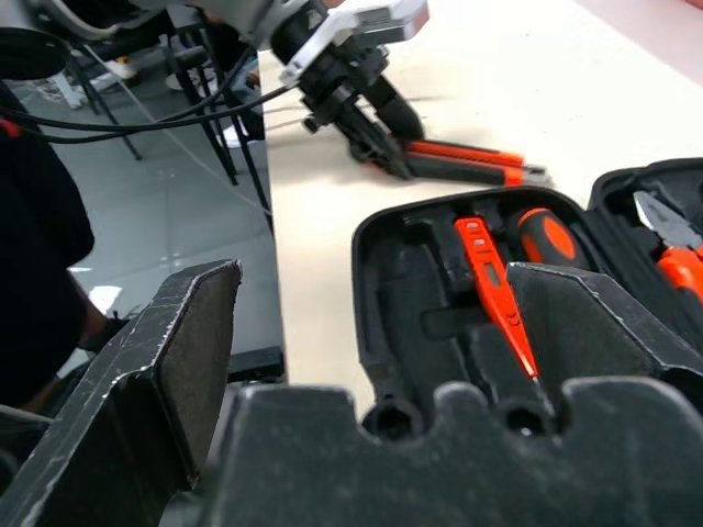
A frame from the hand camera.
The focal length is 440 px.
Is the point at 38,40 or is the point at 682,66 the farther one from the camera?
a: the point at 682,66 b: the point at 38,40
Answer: a: the point at 682,66
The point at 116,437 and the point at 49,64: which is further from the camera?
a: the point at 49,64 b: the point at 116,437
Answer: a: the point at 49,64
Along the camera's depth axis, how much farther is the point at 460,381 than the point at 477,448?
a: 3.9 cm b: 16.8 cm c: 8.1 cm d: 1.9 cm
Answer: b: 16.8 cm
